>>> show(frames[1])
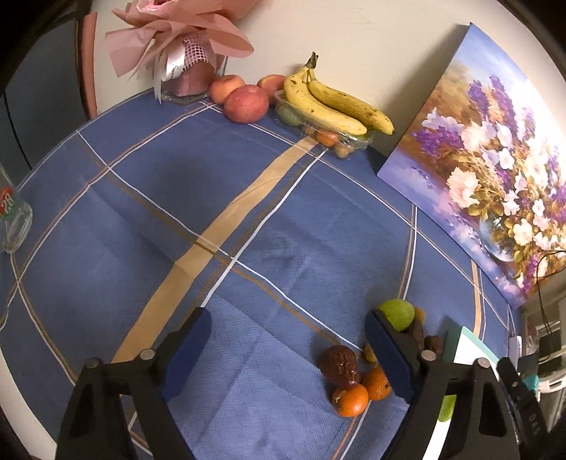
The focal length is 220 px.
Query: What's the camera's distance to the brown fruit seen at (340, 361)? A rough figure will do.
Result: about 168 millimeters
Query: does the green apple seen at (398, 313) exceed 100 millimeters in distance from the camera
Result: yep
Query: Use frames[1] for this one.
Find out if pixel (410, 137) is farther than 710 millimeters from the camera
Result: nope
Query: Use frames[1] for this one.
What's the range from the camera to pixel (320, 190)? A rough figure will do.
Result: about 293 millimeters
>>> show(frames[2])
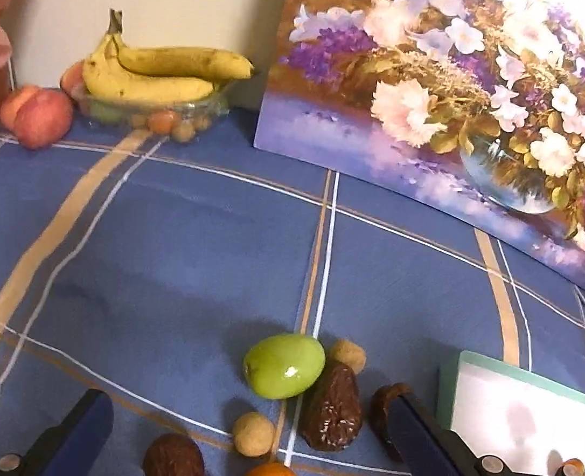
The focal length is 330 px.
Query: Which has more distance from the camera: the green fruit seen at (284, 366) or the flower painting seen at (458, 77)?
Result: the flower painting
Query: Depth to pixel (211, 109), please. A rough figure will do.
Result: about 352 millimeters
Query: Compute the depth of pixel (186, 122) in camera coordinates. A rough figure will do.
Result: about 344 millimeters
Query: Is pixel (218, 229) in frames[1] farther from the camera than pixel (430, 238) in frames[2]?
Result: nope
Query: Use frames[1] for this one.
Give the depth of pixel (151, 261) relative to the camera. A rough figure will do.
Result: about 186 millimeters
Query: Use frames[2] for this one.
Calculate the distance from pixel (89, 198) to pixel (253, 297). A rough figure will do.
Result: about 184 millimeters
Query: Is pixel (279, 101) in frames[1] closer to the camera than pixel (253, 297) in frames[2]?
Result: nope
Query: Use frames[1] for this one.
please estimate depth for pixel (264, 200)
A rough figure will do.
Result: about 258 millimeters
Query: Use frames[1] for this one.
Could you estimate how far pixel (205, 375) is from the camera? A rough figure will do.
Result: about 156 millimeters
